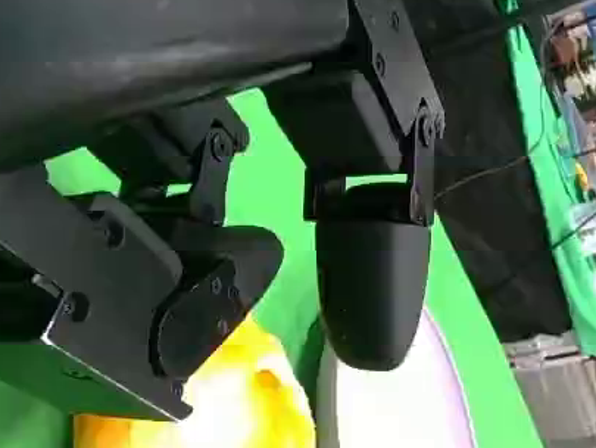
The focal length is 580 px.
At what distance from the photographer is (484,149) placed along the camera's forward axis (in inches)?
38.64

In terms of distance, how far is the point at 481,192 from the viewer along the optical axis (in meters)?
1.023

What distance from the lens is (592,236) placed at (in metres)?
1.044

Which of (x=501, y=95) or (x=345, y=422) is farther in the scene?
(x=501, y=95)

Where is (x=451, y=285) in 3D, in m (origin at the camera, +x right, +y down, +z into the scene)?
(0.150, 0.060, 0.558)

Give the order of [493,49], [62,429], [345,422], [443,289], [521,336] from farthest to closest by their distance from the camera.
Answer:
1. [521,336]
2. [493,49]
3. [443,289]
4. [345,422]
5. [62,429]

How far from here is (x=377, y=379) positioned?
360 millimetres

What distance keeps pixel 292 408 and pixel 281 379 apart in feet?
0.033

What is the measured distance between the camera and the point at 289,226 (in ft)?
1.079

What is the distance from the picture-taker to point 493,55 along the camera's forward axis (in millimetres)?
905

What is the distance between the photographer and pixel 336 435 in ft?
0.877

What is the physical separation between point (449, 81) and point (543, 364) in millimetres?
618

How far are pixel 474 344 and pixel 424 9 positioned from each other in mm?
586

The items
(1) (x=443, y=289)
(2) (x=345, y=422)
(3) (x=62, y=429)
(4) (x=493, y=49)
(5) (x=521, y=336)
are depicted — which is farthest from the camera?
(5) (x=521, y=336)

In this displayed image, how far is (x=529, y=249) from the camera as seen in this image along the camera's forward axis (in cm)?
104.4

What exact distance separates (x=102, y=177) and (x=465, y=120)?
0.846 metres

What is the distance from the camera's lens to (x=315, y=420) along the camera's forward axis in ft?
0.934

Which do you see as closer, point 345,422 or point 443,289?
point 345,422

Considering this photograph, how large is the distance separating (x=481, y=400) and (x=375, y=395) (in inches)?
9.12

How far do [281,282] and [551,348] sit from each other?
3.256ft

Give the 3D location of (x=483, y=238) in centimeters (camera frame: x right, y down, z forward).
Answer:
(34.9, 2.7, 106.6)

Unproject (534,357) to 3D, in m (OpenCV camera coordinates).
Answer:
(0.484, 0.274, 1.149)

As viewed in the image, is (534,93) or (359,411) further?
(534,93)
